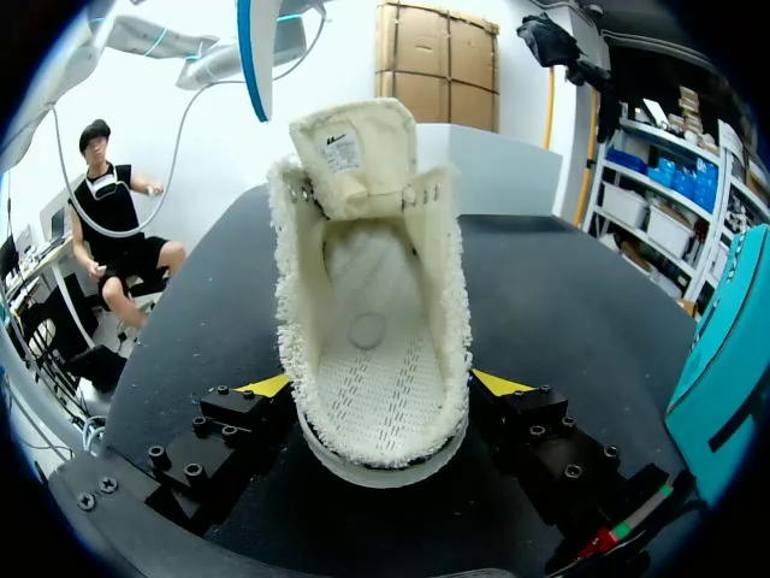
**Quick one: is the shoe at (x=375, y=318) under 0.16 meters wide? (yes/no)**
yes

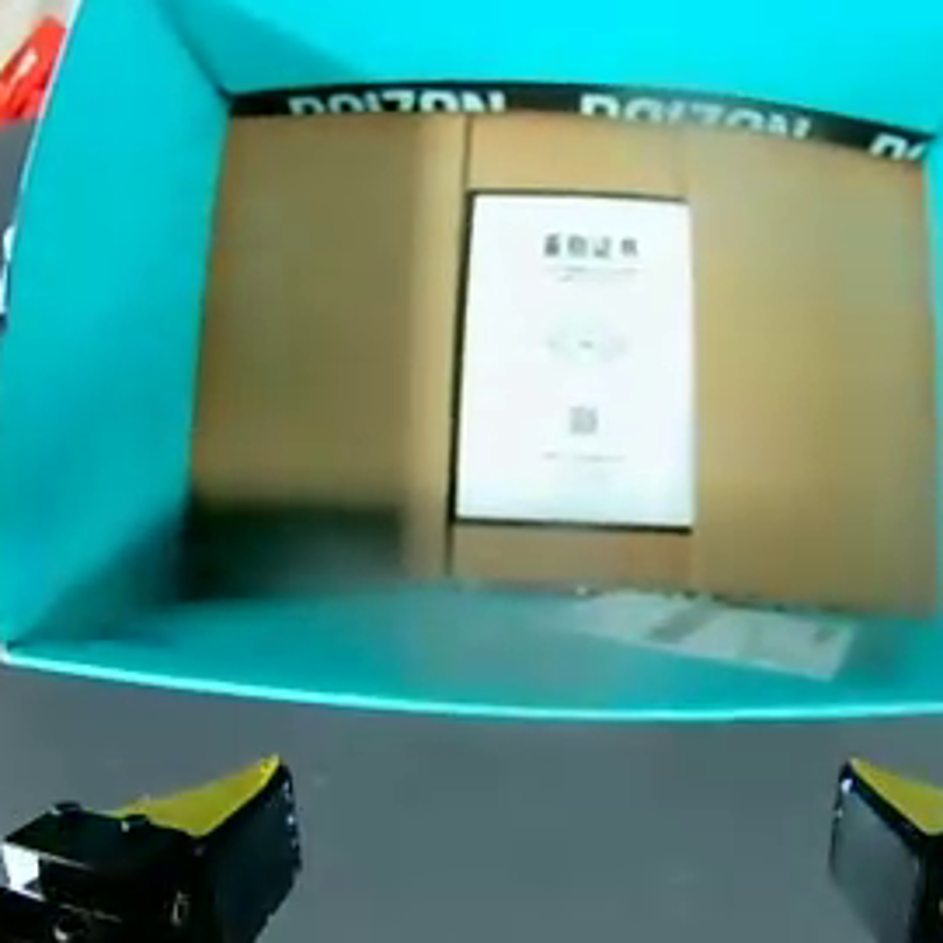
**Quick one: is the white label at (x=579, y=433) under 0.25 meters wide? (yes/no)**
yes

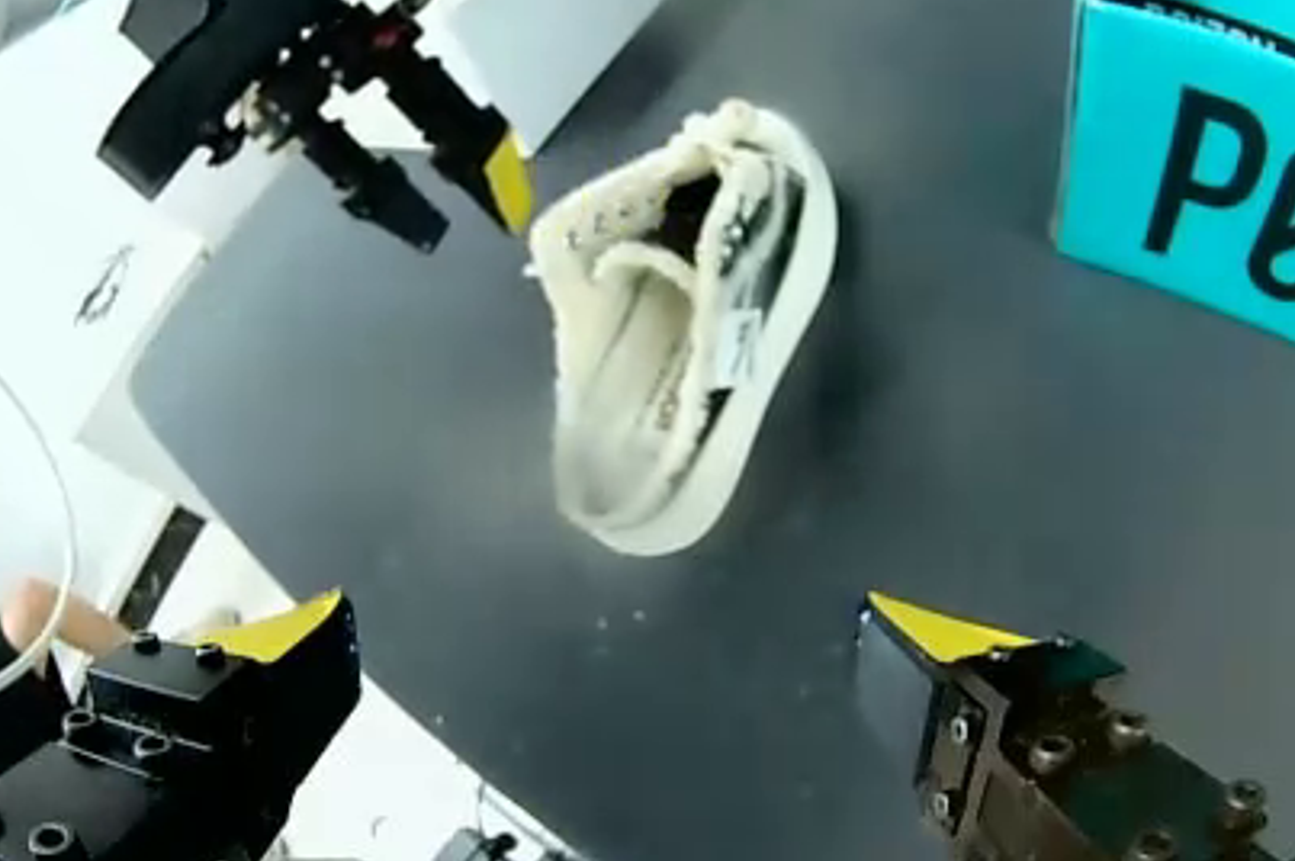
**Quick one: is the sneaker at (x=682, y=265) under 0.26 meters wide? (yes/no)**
yes

